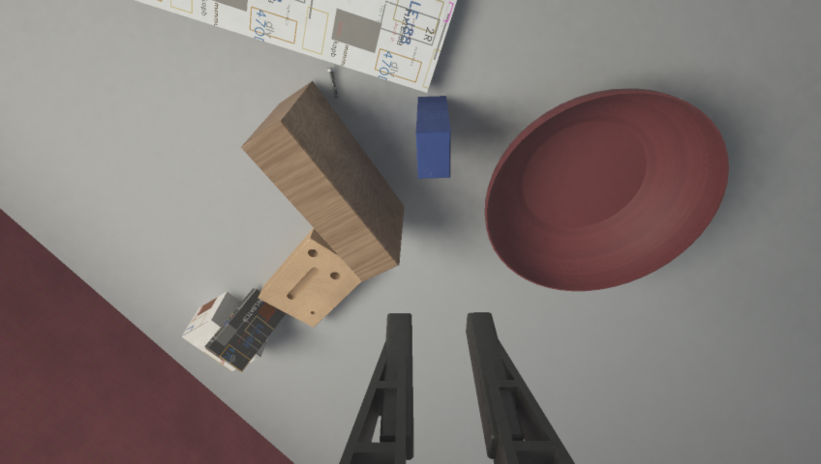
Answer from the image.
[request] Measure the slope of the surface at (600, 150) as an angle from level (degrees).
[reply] 0
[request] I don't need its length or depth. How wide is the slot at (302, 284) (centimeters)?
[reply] 0.9
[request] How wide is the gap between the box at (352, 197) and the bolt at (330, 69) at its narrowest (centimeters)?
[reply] 0.7
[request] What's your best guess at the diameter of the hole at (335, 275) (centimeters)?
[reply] 1.0
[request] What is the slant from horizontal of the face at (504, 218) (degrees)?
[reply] 43
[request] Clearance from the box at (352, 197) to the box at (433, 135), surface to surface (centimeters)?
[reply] 4.5
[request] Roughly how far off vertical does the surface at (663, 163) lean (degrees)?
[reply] 56
